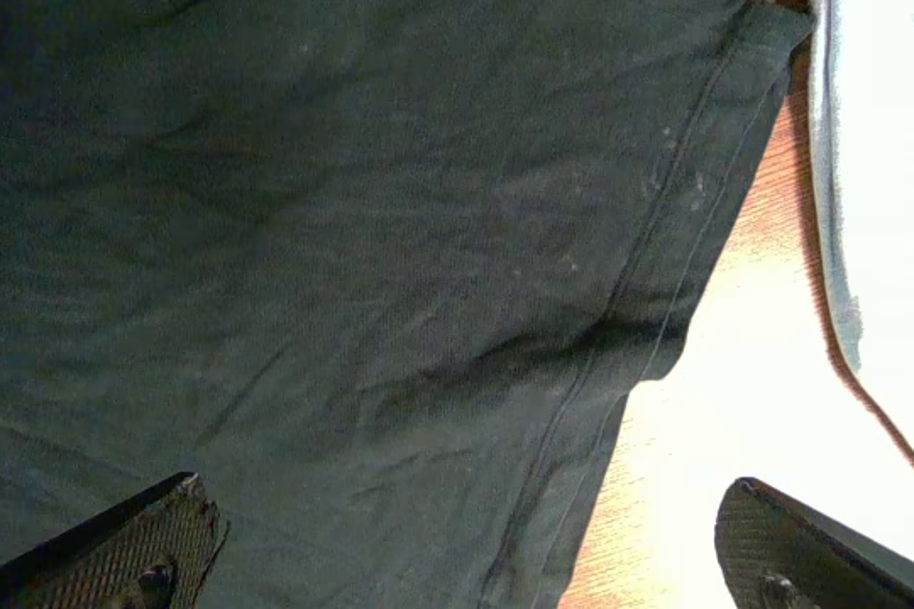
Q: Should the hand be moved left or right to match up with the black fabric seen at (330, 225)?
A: Confirmed: left.
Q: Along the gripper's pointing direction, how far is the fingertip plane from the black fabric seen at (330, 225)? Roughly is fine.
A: 15 cm or so.
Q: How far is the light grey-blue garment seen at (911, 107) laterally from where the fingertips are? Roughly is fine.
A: Maybe 17 cm to the right.
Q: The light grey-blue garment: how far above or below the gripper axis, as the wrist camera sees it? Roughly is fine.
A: Looks like 5 cm up.
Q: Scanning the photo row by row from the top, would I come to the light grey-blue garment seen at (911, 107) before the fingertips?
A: Yes.
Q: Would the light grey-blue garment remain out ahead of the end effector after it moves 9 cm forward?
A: Yes
